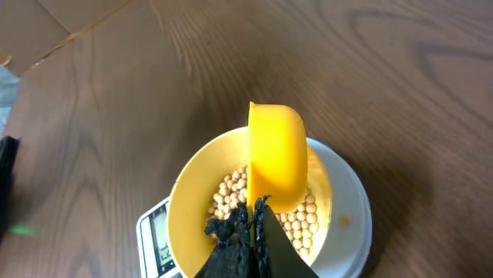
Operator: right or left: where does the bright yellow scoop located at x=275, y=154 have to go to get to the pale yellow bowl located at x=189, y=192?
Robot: Left.
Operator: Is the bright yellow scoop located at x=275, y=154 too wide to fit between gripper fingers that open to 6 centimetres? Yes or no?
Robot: No.
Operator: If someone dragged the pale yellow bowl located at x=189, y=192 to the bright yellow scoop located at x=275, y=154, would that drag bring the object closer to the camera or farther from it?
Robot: Closer.
